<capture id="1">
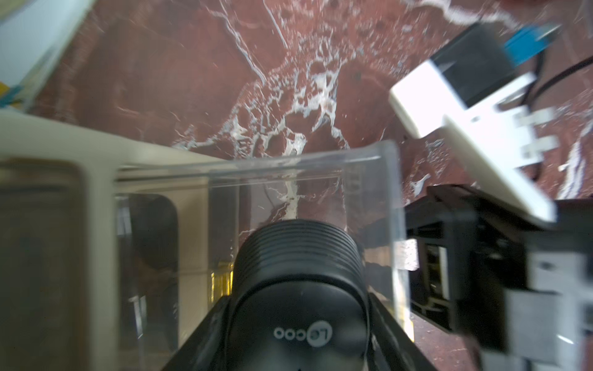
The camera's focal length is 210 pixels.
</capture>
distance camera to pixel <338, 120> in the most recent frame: 22.3 centimeters
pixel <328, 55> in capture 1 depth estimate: 22.1 centimeters
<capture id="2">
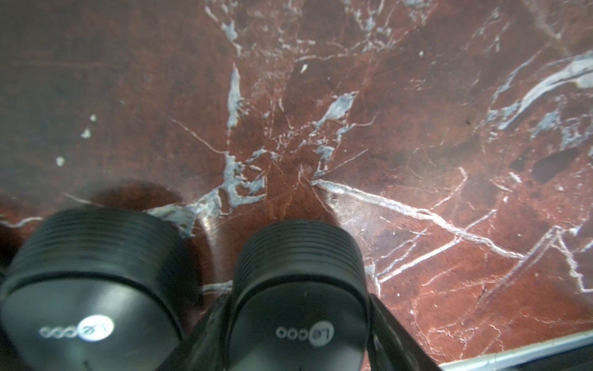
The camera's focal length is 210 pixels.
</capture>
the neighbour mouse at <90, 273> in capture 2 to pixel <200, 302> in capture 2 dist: 5.3 centimeters
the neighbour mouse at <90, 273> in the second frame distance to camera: 6.6 centimeters
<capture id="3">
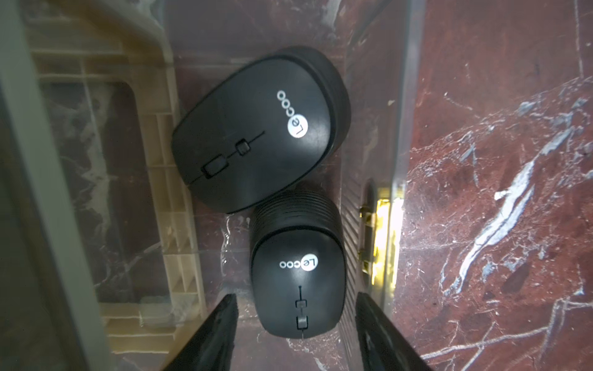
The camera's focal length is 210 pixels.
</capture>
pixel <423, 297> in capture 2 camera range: 12.8 centimeters
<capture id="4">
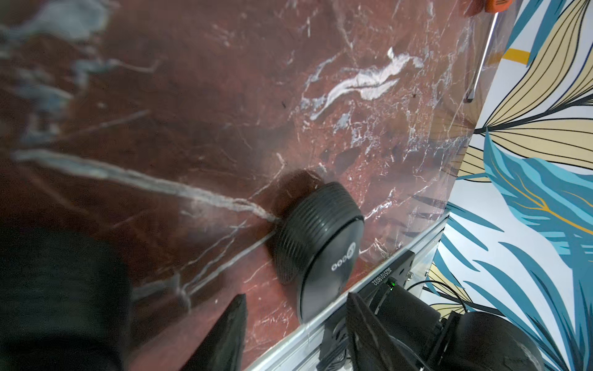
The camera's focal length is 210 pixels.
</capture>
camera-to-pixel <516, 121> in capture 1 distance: 10.6 centimeters
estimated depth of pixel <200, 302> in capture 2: 10.6 centimeters
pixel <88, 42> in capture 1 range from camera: 22.9 centimeters
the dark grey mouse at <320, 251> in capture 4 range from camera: 10.0 centimeters
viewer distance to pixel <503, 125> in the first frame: 10.6 centimeters
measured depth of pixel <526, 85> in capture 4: 35.9 centimeters
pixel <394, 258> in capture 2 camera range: 11.7 centimeters
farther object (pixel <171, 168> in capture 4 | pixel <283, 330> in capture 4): Pixel <283, 330> in capture 4
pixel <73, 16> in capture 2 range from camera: 7.1 centimeters
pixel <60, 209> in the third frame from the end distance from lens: 8.6 centimeters
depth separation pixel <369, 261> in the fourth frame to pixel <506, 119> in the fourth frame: 15.3 centimeters
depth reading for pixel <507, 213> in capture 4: 39.9 centimeters
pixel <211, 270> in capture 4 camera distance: 9.6 centimeters
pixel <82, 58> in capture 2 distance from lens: 7.4 centimeters
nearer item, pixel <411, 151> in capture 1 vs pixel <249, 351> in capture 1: Pixel <249, 351> in capture 1
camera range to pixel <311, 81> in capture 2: 8.7 centimeters
